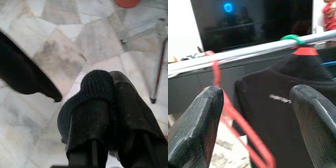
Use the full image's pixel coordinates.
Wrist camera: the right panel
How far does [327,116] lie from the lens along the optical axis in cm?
6.4

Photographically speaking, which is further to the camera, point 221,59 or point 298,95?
point 221,59

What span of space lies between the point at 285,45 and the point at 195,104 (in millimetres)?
240

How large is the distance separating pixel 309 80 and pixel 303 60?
4.2 centimetres

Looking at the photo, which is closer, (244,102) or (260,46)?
(260,46)

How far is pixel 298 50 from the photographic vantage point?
27.7cm

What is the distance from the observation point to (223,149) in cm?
105.2

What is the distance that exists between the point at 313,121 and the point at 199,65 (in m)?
0.250

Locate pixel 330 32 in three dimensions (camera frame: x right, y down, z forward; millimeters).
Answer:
(157, -102, 286)

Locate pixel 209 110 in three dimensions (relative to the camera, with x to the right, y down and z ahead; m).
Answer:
(-0.021, 0.013, 0.069)

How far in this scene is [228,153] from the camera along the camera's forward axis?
1022 millimetres

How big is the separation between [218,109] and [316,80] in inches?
9.29

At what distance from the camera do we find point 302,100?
8.4cm

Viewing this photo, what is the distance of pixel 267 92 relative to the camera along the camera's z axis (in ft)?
1.226

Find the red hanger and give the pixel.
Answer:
(240, 122)

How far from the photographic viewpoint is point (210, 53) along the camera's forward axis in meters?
0.261

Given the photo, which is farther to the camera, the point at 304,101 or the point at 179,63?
the point at 179,63

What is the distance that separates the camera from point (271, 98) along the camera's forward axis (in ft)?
1.207
